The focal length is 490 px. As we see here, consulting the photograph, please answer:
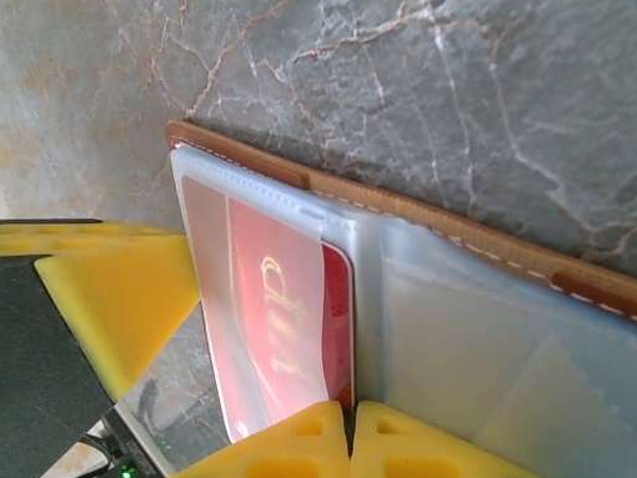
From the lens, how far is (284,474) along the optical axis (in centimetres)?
7.1

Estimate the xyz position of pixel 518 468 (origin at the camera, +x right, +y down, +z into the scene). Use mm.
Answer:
(28, 32, 65)

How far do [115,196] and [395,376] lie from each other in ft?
0.483

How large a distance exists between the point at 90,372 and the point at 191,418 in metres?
0.135

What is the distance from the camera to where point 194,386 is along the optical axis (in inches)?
8.12

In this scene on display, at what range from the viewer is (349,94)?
7.4 centimetres

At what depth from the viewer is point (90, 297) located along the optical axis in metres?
0.107

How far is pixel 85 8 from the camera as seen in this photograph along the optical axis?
0.476ft

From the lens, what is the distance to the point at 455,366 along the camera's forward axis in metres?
0.072

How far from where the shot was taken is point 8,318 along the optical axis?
0.101 m

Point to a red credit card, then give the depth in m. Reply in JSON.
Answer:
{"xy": [340, 322], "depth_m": 0.086}

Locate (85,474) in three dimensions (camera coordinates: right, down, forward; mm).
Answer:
(-179, 182, 386)

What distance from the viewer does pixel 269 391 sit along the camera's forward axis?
0.117 meters

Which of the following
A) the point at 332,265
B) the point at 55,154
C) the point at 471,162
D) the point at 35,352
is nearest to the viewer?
the point at 471,162

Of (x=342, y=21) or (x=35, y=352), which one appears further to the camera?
(x=35, y=352)

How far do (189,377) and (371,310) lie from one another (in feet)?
0.490

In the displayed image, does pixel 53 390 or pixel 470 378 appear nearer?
pixel 470 378

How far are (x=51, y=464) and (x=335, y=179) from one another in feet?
0.297
